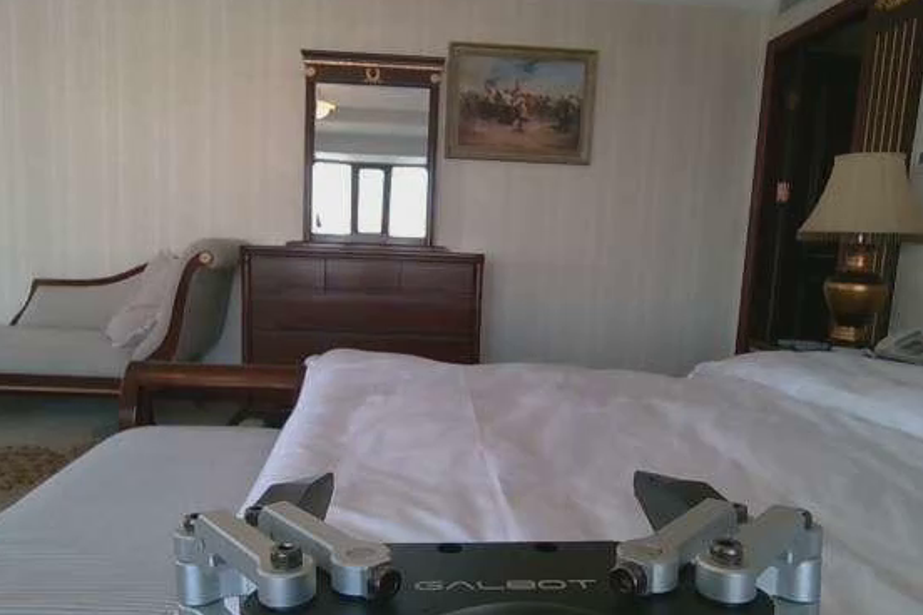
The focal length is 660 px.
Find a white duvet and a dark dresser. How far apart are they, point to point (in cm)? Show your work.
White duvet: pixel (440, 452), depth ≈ 94.0 cm
Dark dresser: pixel (315, 299), depth ≈ 311.7 cm
Difference in the image plane ≈ 70.6 cm
Depth difference = 311.7 - 94.0 = 217.7 cm
Straight-line distance = sqrt(difference in the image plane^2 + depth difference^2) = sqrt(70.6^2 + 217.7^2) = 228.9 cm
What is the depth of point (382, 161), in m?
3.479
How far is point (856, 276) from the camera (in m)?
2.461
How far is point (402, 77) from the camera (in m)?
3.410
